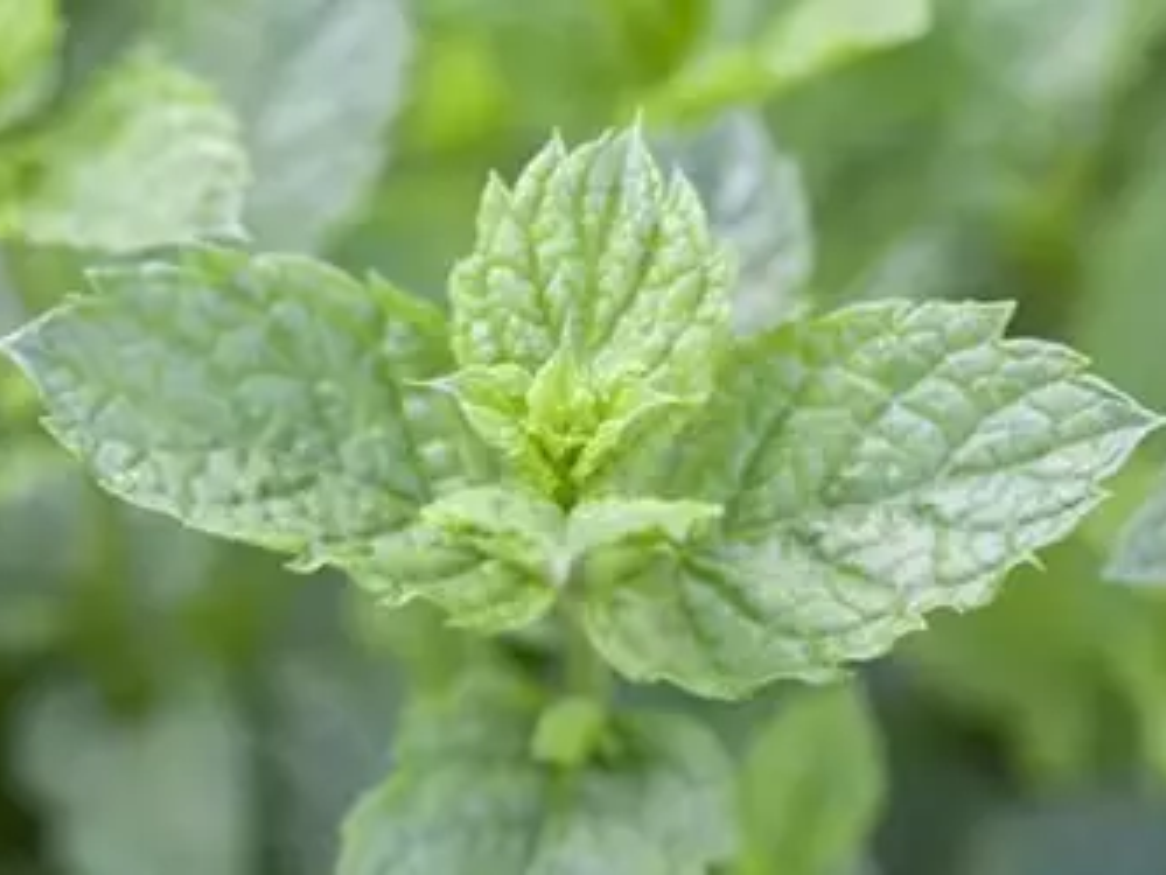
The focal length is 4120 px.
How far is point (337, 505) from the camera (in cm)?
29.6
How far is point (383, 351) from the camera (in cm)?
30.2
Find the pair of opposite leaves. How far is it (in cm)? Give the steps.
Position in the image: (590, 435)
Opposite edges: (1, 341), (1094, 488)
Apparent size = √((1094 − 1)² + (488 − 341)²) = 1103 px
Actual size ≈ 7.8 cm
Depth = focal length × actual size ÷ apparent size = 4120 × 7.8 ÷ 1103 = 29.1 cm
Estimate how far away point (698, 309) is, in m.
0.290
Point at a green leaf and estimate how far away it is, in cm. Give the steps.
Position in the image: (856, 491)
Opposite edges: (590, 631), (1094, 379)
Apparent size = √((1094 − 590)² + (631 − 379)²) = 563 px
Actual size ≈ 4.0 cm
Depth = focal length × actual size ÷ apparent size = 4120 × 4.0 ÷ 563 = 29.3 cm
